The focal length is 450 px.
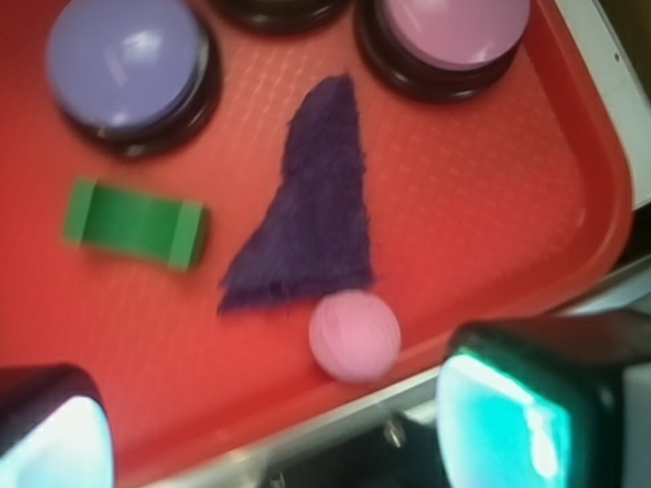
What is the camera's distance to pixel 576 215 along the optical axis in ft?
0.82

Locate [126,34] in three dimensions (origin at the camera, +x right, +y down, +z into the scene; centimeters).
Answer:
(-9.4, -10.0, 19.7)

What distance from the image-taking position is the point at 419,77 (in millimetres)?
228

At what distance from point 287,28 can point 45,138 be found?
0.15 meters

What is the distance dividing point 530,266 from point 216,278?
0.555 ft

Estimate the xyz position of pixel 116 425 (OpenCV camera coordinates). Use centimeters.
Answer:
(-11.3, 9.9, 23.0)

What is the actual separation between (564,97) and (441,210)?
0.299 ft

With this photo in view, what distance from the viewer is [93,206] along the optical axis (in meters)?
0.22

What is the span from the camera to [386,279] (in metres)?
0.24

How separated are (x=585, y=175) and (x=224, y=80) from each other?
0.20 metres

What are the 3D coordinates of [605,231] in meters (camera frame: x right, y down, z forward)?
(0.149, -0.007, 0.241)

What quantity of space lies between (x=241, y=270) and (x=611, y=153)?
0.673 feet

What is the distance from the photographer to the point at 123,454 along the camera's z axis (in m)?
0.23

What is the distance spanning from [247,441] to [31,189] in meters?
0.18

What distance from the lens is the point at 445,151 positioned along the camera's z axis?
246mm

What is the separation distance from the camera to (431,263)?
0.24 m

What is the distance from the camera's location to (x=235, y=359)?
0.24 meters

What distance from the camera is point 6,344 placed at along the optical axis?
0.743ft
